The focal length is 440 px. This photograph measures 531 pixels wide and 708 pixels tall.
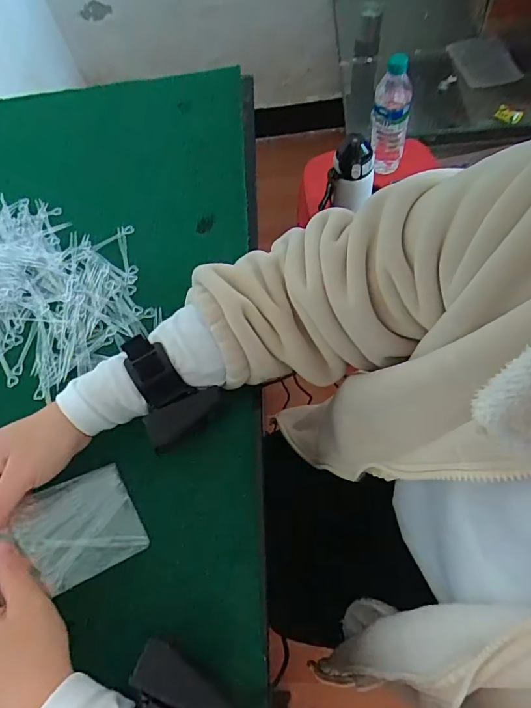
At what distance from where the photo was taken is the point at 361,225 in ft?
1.106

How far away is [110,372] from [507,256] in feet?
0.977

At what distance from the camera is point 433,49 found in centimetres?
105.4

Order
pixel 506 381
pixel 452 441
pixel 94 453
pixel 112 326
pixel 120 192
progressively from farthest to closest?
pixel 120 192 → pixel 112 326 → pixel 94 453 → pixel 452 441 → pixel 506 381

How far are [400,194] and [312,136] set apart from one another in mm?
1405

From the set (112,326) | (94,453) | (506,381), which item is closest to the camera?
(506,381)

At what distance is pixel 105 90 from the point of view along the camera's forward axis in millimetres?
655

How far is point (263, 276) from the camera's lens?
0.381 metres

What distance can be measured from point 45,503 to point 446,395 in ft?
1.057

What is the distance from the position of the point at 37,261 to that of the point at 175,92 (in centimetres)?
33.4

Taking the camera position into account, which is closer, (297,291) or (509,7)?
(297,291)

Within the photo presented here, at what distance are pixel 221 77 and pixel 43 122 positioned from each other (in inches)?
12.07

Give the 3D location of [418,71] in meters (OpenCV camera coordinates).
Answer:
(0.375, -0.691, 1.088)

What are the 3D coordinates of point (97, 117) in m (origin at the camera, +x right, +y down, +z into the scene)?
(-0.268, -0.377, 0.707)

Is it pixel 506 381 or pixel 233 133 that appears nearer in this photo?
pixel 506 381

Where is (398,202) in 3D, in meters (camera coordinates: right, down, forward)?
(0.095, -0.109, 0.317)

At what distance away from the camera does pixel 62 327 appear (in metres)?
0.472

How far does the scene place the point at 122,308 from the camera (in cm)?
47.8

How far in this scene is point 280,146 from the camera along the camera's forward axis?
5.176 feet

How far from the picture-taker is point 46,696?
0.277 m

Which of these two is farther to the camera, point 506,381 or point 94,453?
point 94,453

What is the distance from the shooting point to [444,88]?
3.388 feet

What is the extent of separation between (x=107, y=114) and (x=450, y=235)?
638 millimetres
